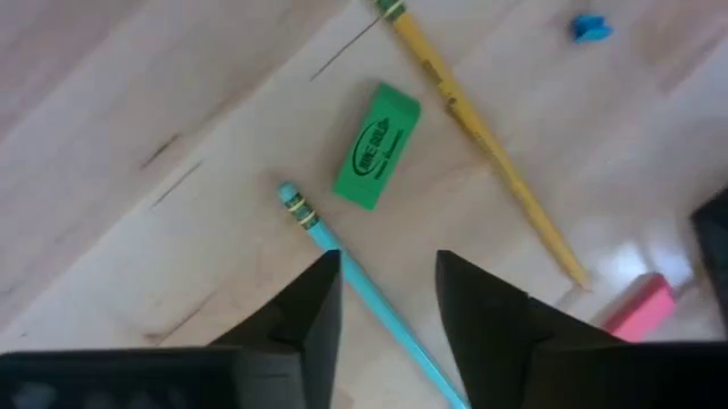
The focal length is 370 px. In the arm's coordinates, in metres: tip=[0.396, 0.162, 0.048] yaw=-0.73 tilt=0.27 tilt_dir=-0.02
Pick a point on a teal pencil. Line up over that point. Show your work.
Teal pencil: at (364, 289)
Where the gripper would land: (360, 222)
Gap right in the picture ≈ 0.002 m
Gap up in the picture ≈ -0.031 m
Picture right, in the arm's axes = (cos(yaw), sin(yaw)) = (cos(-0.73), sin(-0.73)) = (0.745, -0.667)
Picture up, in the arm's axes = (-sin(yaw), cos(yaw)) = (0.667, 0.745)
Move = gap right * picture right + gap up * picture up = 0.002 * (0.745, -0.667) + (-0.031) * (0.667, 0.745) = (-0.019, -0.024) m
Goal = tip + move = (0.396, 0.162) + (-0.019, -0.024) = (0.377, 0.138) m
Distance to move = sqrt((-0.019)^2 + (-0.024)^2) = 0.031 m
Lined up before moving (within 0.02 m)? 0.031 >= 0.02, so no
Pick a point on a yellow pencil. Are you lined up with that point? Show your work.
Yellow pencil: at (484, 136)
Where the gripper would land: (360, 222)
Gap right in the picture ≈ 0.056 m
Gap up in the picture ≈ 0.037 m
Picture right, in the arm's axes = (cos(yaw), sin(yaw)) = (cos(-0.73), sin(-0.73)) = (0.745, -0.667)
Picture up, in the arm's axes = (-sin(yaw), cos(yaw)) = (0.667, 0.745)
Move = gap right * picture right + gap up * picture up = 0.056 * (0.745, -0.667) + 0.037 * (0.667, 0.745) = (0.066, -0.010) m
Goal = tip + move = (0.396, 0.162) + (0.066, -0.010) = (0.462, 0.152) m
Distance to move = sqrt(0.066^2 + (-0.010)^2) = 0.067 m
Lined up (within 0.02 m)? 0.067 >= 0.02, so no
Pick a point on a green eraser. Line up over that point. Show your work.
Green eraser: at (375, 161)
Where the gripper would land: (360, 222)
Gap right in the picture ≈ 0.005 m
Gap up in the picture ≈ 0.026 m
Picture right, in the arm's axes = (cos(yaw), sin(yaw)) = (cos(-0.73), sin(-0.73)) = (0.745, -0.667)
Picture up, in the arm's axes = (-sin(yaw), cos(yaw)) = (0.667, 0.745)
Move = gap right * picture right + gap up * picture up = 0.005 * (0.745, -0.667) + 0.026 * (0.667, 0.745) = (0.021, 0.016) m
Goal = tip + move = (0.396, 0.162) + (0.021, 0.016) = (0.417, 0.178) m
Distance to move = sqrt(0.021^2 + 0.016^2) = 0.026 m
Lined up before moving (within 0.02 m)? 0.026 >= 0.02, so no
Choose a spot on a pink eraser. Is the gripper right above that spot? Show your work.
Pink eraser: at (637, 307)
Where the gripper would land: (360, 222)
Gap right in the picture ≈ 0.158 m
Gap up in the picture ≈ -0.057 m
Picture right, in the arm's axes = (cos(yaw), sin(yaw)) = (cos(-0.73), sin(-0.73)) = (0.745, -0.667)
Picture up, in the arm's axes = (-sin(yaw), cos(yaw)) = (0.667, 0.745)
Move = gap right * picture right + gap up * picture up = 0.158 * (0.745, -0.667) + (-0.057) * (0.667, 0.745) = (0.080, -0.148) m
Goal = tip + move = (0.396, 0.162) + (0.080, -0.148) = (0.476, 0.014) m
Distance to move = sqrt(0.080^2 + (-0.148)^2) = 0.168 m
Lined up (within 0.02 m)? 0.168 >= 0.02, so no
